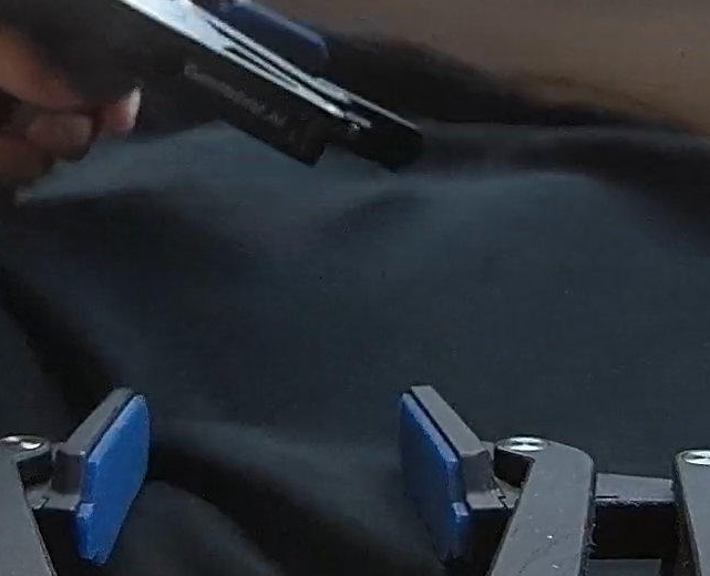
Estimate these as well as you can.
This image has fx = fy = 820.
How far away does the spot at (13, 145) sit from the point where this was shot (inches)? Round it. Roughly 11 in.
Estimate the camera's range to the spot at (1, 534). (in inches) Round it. 3 in.
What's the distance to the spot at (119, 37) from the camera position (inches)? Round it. I'd say 9 in.
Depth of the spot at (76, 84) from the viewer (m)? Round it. Roughly 0.26 m from the viewpoint.
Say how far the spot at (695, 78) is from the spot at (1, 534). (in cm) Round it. About 43 cm apart.
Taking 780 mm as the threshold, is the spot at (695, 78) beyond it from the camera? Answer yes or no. no
